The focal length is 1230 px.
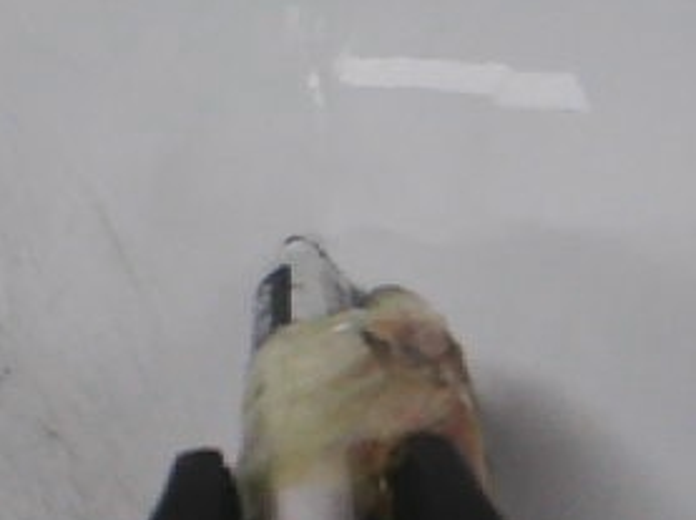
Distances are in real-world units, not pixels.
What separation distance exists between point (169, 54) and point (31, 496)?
11.0 centimetres

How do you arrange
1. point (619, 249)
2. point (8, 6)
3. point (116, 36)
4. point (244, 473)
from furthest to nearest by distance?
1. point (8, 6)
2. point (116, 36)
3. point (619, 249)
4. point (244, 473)

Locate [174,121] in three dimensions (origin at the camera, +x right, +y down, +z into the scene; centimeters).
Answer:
(-3.3, -2.6, 23.1)

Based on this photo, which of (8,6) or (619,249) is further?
(8,6)

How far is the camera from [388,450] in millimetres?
112

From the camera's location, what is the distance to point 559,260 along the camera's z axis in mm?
179

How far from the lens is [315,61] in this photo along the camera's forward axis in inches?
8.09

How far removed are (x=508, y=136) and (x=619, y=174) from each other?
0.02 meters

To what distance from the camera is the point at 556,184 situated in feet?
0.58

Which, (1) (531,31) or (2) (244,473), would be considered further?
(1) (531,31)

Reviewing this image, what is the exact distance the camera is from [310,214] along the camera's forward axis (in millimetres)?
210

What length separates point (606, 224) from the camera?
6.82 inches

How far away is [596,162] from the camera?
17.3 centimetres

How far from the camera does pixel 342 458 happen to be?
10.9 centimetres

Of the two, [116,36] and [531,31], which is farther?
[116,36]

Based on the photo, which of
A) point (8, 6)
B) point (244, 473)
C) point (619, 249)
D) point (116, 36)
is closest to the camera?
point (244, 473)

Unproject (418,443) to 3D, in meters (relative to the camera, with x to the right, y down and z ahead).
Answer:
(0.006, 0.017, 0.114)

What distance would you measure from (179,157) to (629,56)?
95mm

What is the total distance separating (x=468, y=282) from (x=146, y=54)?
84 mm

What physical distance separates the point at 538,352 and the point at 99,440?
0.11 meters

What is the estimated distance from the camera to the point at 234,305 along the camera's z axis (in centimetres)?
22.5

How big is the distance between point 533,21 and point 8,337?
15.2cm

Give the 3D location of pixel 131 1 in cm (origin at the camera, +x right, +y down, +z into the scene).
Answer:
(-4.2, -5.0, 23.6)
